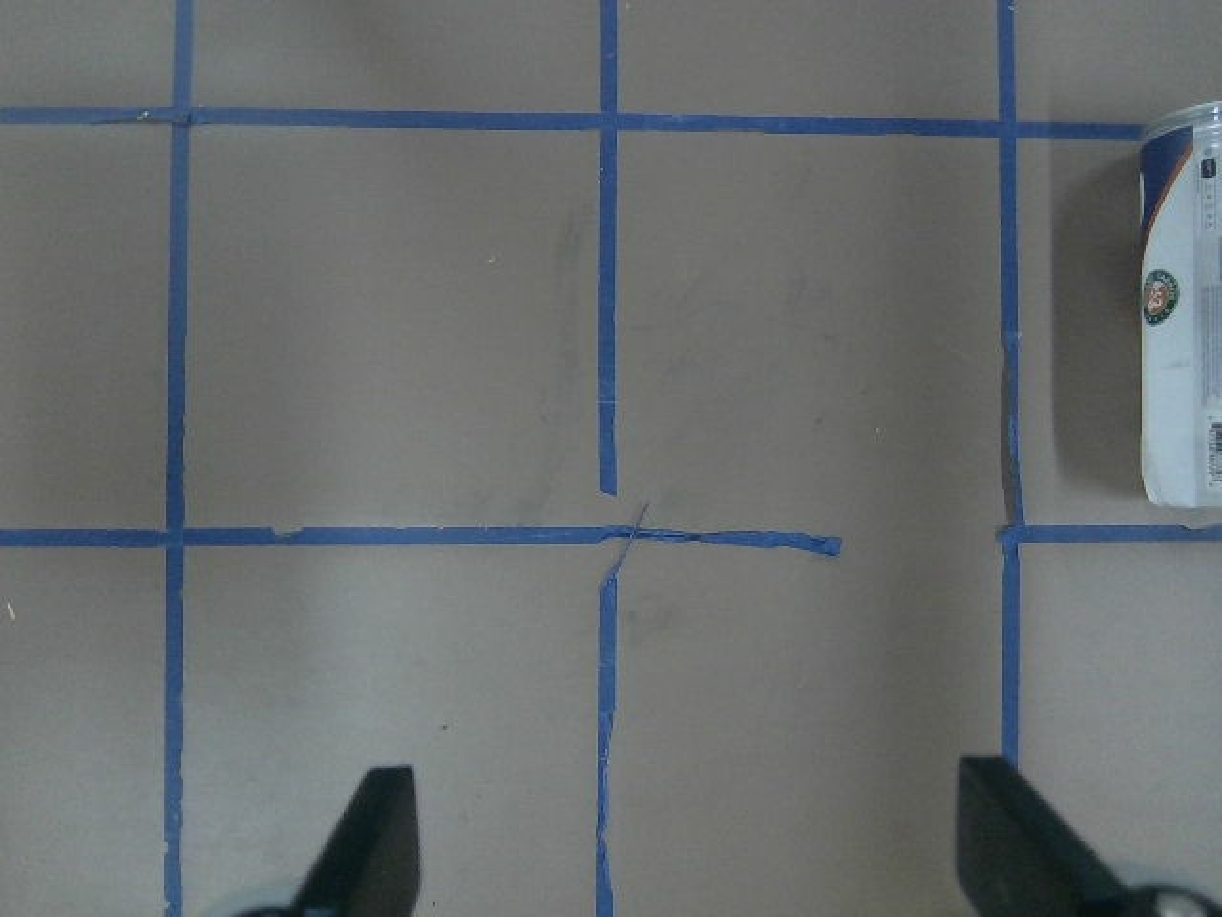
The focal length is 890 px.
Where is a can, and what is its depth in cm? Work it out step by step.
Location: (1180, 144)
Endpoints: (1180, 111), (1180, 507)
Span in pixels = 507 − 111 = 396 px
Actual span ≈ 21.4 cm
Depth = focal length × actual span ÷ span in pixels = 890 × 21.4 ÷ 396 = 48.1 cm
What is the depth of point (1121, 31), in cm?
52.7
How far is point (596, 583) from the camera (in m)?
0.512
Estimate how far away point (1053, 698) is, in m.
0.525
